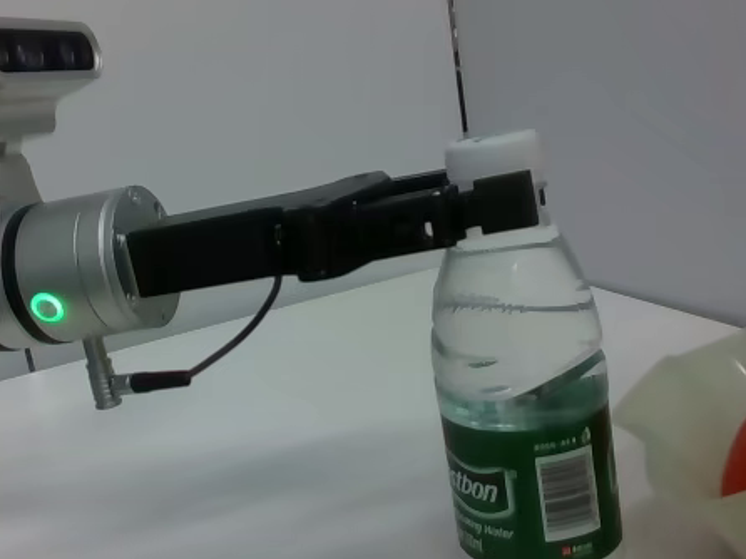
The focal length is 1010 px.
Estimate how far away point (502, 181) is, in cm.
33.6
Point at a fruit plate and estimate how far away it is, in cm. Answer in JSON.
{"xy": [688, 409], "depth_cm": 43.8}
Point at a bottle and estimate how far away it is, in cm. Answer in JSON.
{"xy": [521, 377], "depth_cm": 34.1}
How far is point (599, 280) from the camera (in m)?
0.785
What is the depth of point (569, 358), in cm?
34.1
